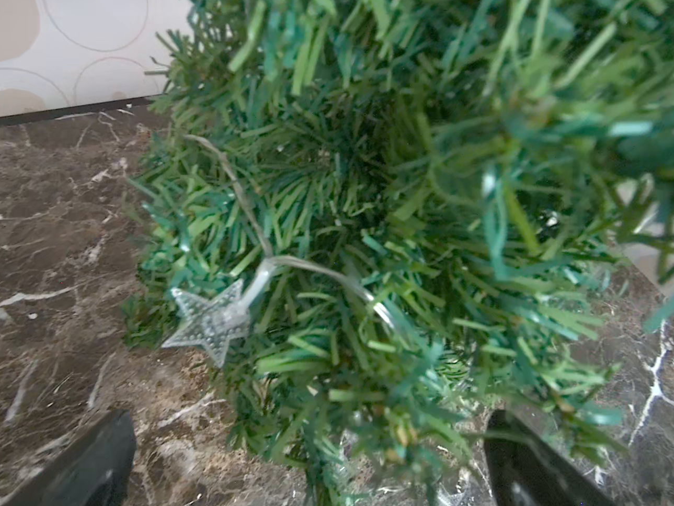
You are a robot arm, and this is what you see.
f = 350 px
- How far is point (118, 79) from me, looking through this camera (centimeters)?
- 42.6 centimeters.
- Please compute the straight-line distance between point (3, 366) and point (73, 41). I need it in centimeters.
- 33.2 centimeters.
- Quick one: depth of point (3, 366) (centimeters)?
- 26.2 centimeters.
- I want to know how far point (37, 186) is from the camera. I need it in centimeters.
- 33.4 centimeters.
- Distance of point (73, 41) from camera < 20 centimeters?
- No.
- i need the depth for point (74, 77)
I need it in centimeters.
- 39.4 centimeters.
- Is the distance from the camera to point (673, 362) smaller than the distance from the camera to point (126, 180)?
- No.
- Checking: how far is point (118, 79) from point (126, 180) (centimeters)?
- 15.7 centimeters.
